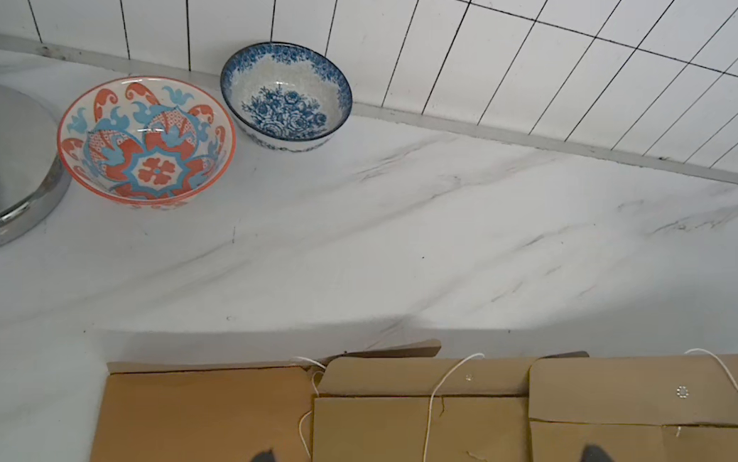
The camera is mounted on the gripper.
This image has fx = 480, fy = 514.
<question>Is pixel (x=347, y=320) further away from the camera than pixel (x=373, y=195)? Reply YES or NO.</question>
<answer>NO.</answer>
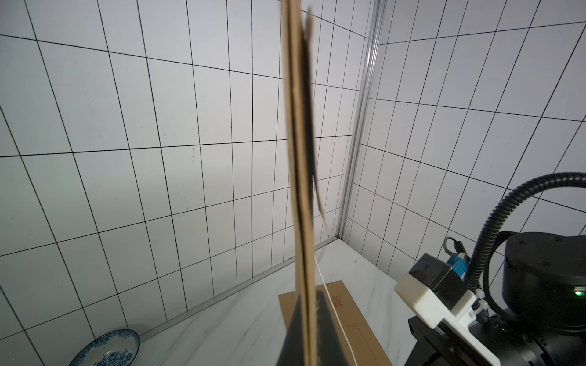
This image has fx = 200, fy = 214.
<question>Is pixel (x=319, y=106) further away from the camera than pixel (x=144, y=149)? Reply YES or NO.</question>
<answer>YES.</answer>
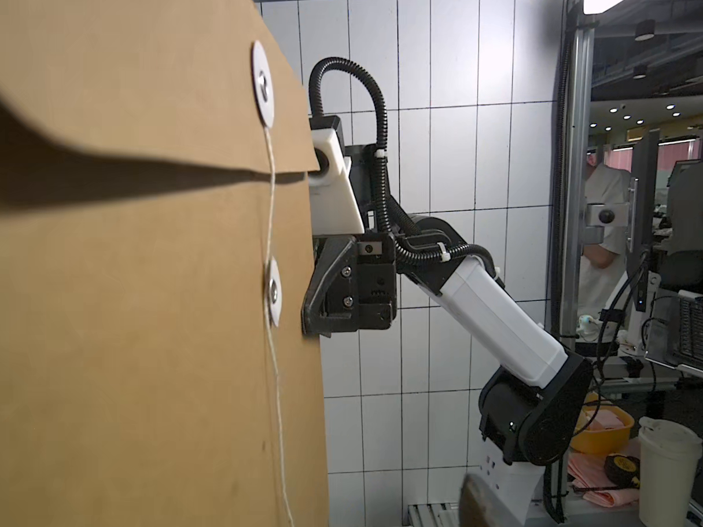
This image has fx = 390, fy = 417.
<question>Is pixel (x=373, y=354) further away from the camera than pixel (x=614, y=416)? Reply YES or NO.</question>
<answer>NO.</answer>
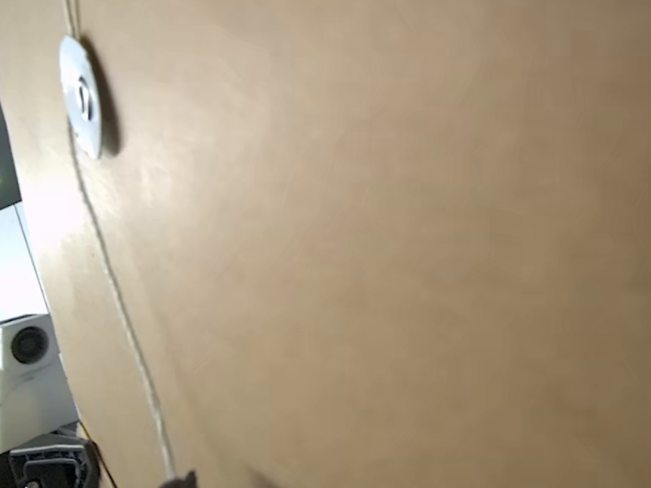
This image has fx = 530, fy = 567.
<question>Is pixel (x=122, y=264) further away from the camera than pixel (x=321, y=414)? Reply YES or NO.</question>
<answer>YES.</answer>
